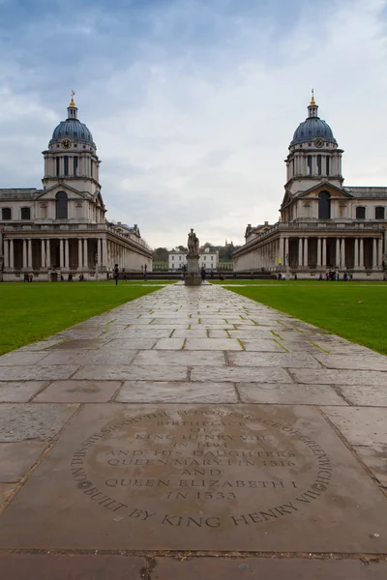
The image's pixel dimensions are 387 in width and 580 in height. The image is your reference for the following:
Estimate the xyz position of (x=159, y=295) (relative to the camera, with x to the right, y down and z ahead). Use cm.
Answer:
(-200, 31, 2455)

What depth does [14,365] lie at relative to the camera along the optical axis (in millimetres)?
5770

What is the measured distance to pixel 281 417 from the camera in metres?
3.68

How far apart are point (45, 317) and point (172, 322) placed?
12.9ft

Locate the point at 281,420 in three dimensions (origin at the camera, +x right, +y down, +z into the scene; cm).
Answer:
(75, 111, 360)

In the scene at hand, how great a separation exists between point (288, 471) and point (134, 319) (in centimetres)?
924

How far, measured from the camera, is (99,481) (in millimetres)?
2527

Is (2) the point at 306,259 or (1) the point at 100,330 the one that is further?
(2) the point at 306,259

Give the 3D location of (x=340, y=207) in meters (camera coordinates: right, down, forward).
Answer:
(27.53, -15.54, 79.06)

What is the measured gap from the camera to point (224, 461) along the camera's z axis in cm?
277

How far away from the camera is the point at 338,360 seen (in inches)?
244

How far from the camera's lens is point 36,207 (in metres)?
79.4

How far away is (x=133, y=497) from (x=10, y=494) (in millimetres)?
713

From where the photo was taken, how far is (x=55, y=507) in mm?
2266

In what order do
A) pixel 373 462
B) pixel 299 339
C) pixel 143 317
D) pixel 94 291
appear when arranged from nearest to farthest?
pixel 373 462, pixel 299 339, pixel 143 317, pixel 94 291

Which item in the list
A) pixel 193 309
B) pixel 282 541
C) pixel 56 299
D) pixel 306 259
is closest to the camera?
pixel 282 541

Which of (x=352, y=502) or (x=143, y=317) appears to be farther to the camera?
(x=143, y=317)

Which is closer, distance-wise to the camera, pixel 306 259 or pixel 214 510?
pixel 214 510

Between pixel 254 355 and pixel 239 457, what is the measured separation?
382cm

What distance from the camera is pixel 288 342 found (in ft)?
25.6

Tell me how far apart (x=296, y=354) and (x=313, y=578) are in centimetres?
504

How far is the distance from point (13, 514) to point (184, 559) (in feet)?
3.14

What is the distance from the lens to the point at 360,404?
161 inches
